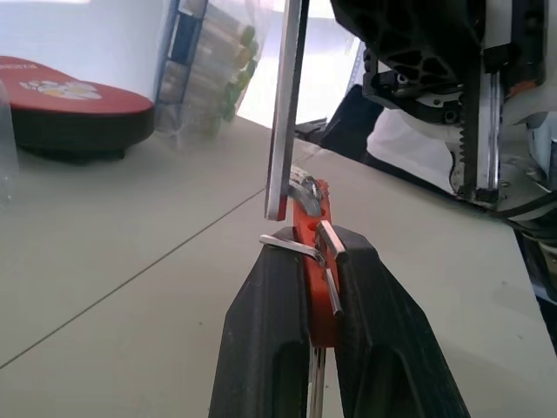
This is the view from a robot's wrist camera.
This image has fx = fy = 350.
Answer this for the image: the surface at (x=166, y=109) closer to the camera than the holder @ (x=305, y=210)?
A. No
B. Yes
A.
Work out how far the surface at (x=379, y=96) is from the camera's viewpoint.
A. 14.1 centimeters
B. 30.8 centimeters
A.
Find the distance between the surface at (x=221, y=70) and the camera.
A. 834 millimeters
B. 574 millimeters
B.
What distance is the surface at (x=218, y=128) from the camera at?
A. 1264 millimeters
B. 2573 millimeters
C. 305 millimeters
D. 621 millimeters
D.
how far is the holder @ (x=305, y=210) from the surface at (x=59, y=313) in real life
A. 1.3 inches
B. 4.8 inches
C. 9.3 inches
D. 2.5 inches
C.
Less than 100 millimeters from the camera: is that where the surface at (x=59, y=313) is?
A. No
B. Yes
A.
